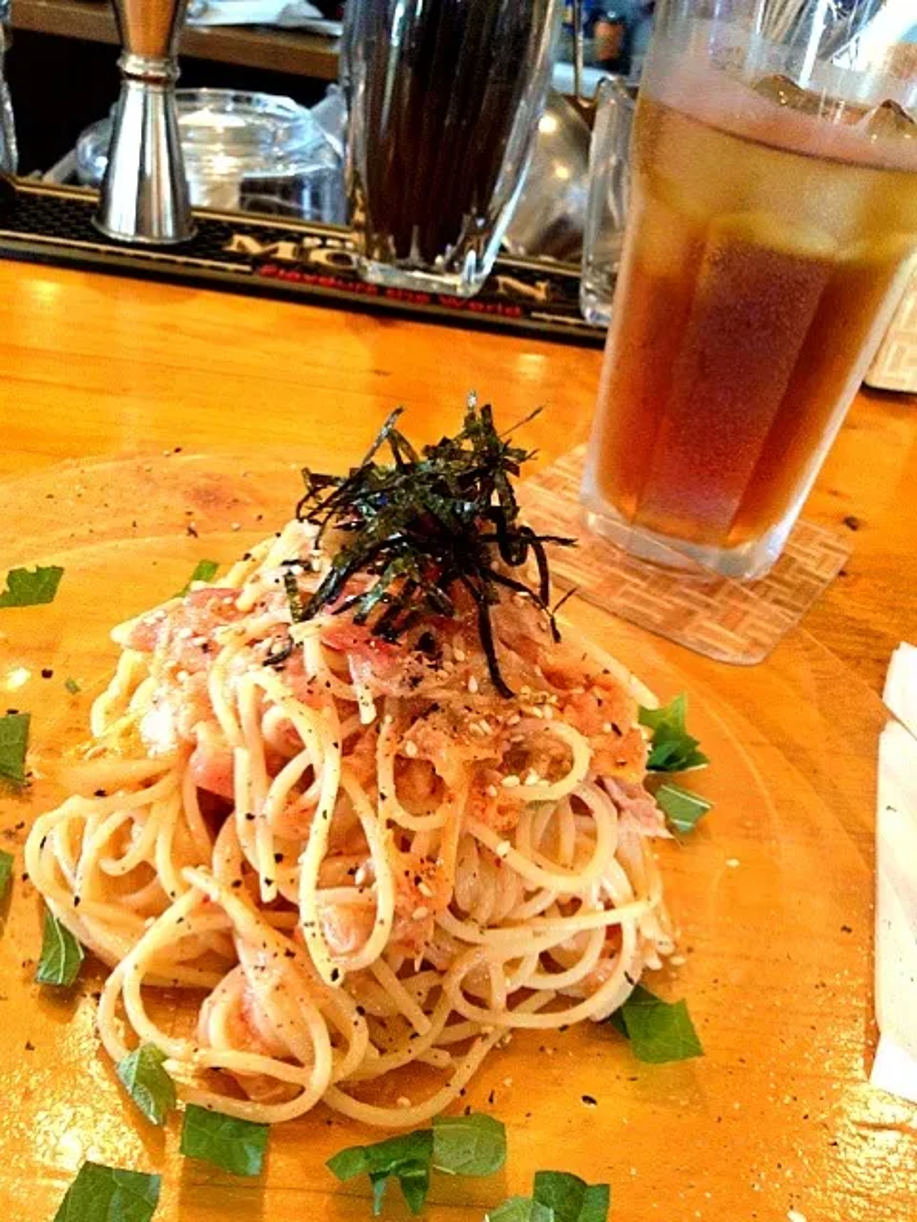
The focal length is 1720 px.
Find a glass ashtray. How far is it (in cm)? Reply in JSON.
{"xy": [241, 155], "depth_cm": 78.4}
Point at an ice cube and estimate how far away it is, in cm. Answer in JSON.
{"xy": [807, 100], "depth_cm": 44.4}
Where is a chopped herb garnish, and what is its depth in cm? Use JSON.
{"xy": [428, 533], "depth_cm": 38.1}
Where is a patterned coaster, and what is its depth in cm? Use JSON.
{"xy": [684, 592], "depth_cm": 50.0}
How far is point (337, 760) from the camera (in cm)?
37.2
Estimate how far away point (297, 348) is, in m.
0.600
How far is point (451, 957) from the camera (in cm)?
38.0
